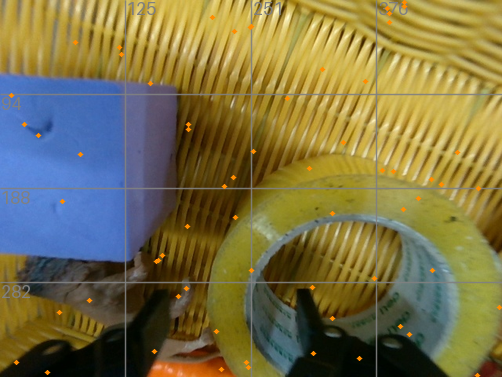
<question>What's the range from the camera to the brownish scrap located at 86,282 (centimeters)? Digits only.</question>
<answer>14.8</answer>
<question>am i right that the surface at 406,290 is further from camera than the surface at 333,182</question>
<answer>yes</answer>
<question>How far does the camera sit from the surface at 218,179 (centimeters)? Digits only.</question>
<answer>15.8</answer>
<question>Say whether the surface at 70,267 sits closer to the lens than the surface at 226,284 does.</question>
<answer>no</answer>
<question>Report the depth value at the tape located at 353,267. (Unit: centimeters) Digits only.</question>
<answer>16.2</answer>
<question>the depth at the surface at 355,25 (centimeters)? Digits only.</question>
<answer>12.6</answer>
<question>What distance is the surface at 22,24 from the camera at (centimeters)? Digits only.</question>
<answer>13.9</answer>
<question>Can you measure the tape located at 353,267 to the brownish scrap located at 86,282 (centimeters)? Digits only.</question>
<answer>13.6</answer>
